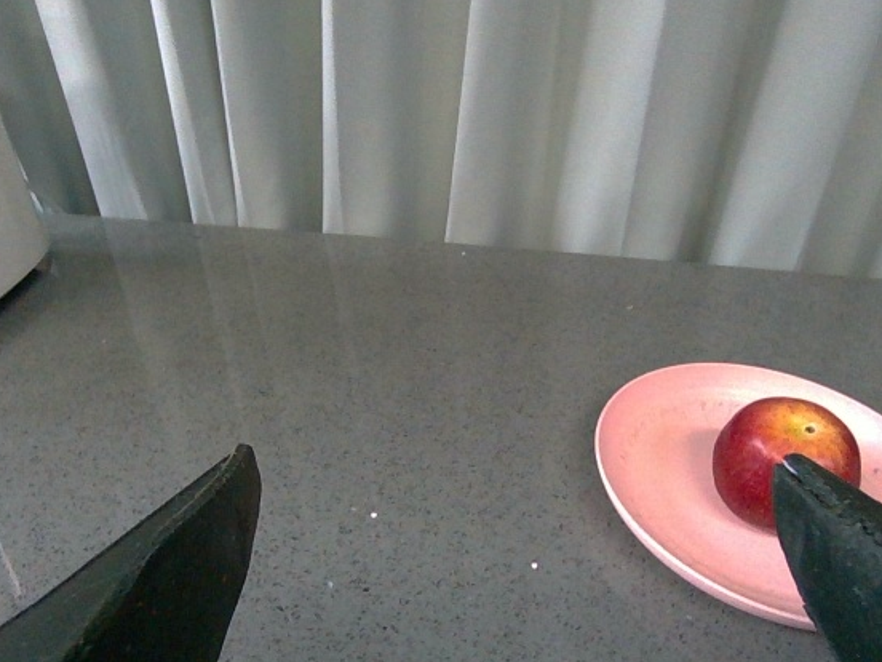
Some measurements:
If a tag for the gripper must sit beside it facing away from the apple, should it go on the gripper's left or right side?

left

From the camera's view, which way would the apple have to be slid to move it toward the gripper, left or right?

left

